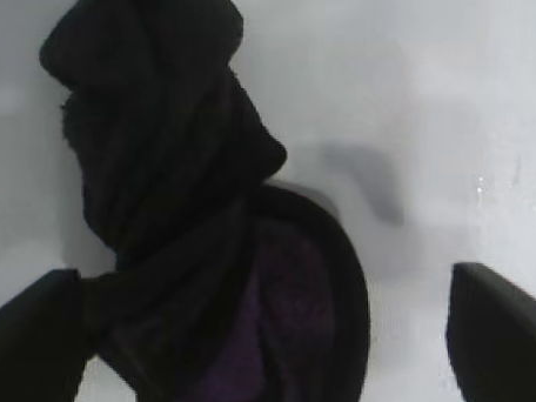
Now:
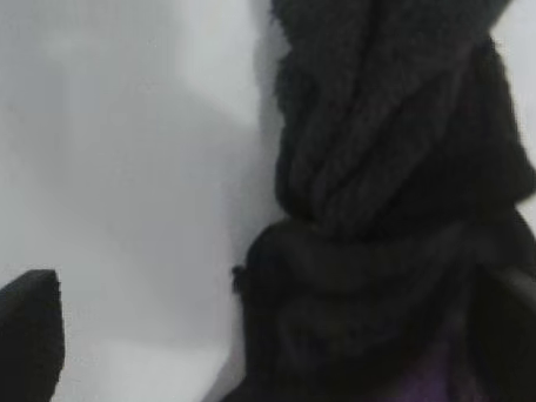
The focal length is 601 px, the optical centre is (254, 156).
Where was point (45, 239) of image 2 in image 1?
out of view
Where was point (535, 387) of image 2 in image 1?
on the gripper
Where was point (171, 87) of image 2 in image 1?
out of view
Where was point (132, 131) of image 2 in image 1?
out of view
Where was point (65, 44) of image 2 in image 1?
out of view
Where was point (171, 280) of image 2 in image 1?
out of view
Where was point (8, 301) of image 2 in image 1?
on the gripper
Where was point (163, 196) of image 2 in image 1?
out of view
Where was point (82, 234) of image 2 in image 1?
out of view
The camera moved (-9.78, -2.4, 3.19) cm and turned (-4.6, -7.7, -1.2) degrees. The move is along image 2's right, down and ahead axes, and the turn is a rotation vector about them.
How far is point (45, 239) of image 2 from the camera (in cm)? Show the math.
Match in image 1: out of view, so can't triangulate
Estimated depth ~ 16.9 cm
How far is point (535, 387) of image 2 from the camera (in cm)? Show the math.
Match in image 1: it moves with the camera, so can't triangulate
Estimated depth ~ 9.7 cm
